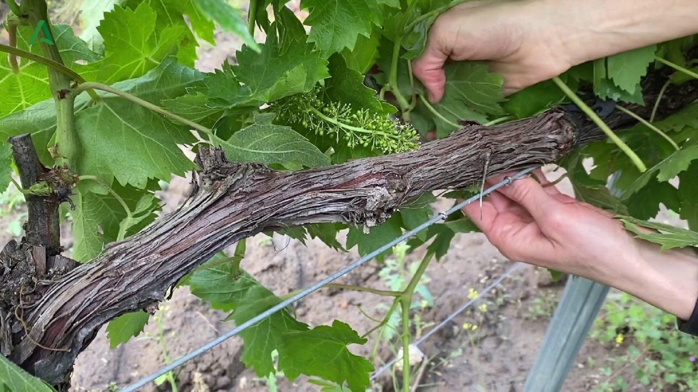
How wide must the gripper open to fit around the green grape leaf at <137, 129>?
Close to 117 mm.

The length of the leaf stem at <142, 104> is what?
About 108 mm.

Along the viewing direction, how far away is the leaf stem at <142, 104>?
Close to 612 mm.

